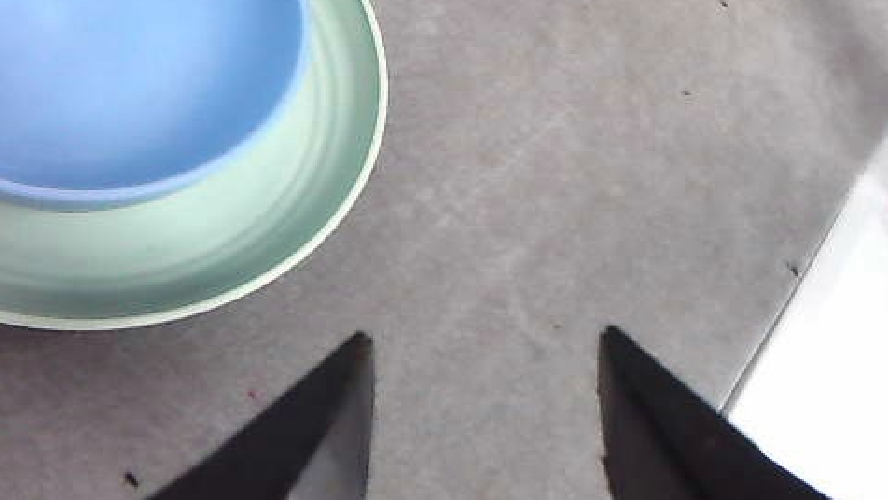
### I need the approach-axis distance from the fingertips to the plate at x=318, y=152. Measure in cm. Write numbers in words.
eighteen centimetres

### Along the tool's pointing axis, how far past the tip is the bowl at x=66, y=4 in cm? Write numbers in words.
eighteen centimetres

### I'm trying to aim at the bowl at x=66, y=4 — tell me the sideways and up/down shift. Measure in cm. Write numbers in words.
left: fourteen centimetres / up: two centimetres

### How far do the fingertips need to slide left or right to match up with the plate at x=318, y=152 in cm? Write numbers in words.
left: six centimetres

